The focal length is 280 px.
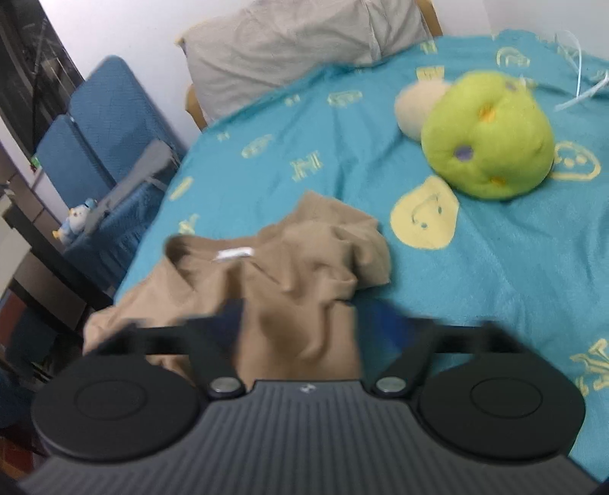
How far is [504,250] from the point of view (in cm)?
16.3

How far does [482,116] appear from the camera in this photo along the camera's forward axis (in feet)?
0.555

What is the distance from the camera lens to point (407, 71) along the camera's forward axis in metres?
0.480

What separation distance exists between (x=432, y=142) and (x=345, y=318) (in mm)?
166

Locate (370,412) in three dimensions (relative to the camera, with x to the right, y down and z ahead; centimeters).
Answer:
(1.2, 3.4, 4.6)

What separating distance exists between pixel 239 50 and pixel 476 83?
643 millimetres

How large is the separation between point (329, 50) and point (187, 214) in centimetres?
51.3

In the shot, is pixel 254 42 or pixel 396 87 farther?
pixel 254 42

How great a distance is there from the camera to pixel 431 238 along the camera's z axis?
0.192 metres

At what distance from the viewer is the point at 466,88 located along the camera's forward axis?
0.178m

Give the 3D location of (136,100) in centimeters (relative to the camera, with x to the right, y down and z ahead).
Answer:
(-68.2, -54.0, 86.4)

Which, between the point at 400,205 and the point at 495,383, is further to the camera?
the point at 400,205

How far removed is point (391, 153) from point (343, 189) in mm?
69

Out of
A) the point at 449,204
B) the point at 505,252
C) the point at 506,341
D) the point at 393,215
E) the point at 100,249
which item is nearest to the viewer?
the point at 506,341

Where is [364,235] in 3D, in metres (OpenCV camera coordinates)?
(0.031, -0.001, 0.162)

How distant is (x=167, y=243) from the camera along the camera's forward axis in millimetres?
315

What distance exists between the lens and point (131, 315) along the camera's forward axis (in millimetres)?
285

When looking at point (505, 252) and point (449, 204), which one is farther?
point (449, 204)

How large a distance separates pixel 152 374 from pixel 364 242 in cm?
12.7

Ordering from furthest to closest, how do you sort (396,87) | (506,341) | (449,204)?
(396,87)
(449,204)
(506,341)

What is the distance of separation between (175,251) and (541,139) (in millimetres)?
389

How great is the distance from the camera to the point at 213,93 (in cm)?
68.1

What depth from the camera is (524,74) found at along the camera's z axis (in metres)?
0.299
